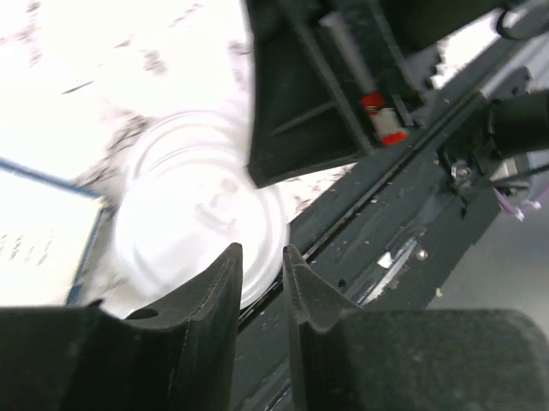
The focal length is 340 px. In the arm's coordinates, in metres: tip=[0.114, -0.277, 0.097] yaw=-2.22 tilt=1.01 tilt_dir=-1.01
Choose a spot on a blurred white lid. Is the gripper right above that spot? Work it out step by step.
Blurred white lid: pixel (193, 223)
Spot straight below the gripper: (211, 243)
Error right in the picture ≈ -0.010 m
Error up in the picture ≈ 0.013 m
Picture right, in the arm's axes = (cos(yaw), sin(yaw)) = (cos(-2.22), sin(-2.22)) = (-0.605, -0.797)
Picture up, in the arm's axes = (-sin(yaw), cos(yaw)) = (0.797, -0.605)
Move = error right × picture right + error up × picture up = -0.010 × (-0.605, -0.797) + 0.013 × (0.797, -0.605) = (0.016, 0.000) m
Goal = tip + move = (0.114, -0.277) + (0.016, 0.000) = (0.130, -0.277) m
Length of the move = √(0.016² + 0.000²) = 0.016 m
Lined up (within 0.02 m)? 0.016 < 0.02, so yes
